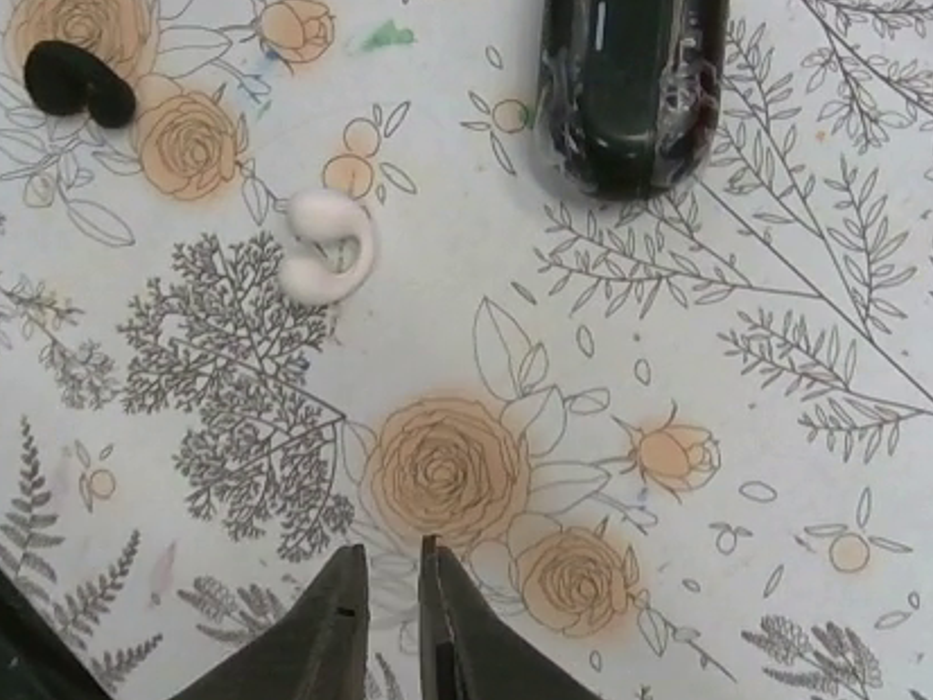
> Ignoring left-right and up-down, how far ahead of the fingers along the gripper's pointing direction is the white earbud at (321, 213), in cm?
Approx. 10 cm.
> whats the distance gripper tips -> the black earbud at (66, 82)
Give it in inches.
Approx. 6 in.
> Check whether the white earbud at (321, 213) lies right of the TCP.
No.
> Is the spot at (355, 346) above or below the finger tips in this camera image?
Above.
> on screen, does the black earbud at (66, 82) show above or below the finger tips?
Above.
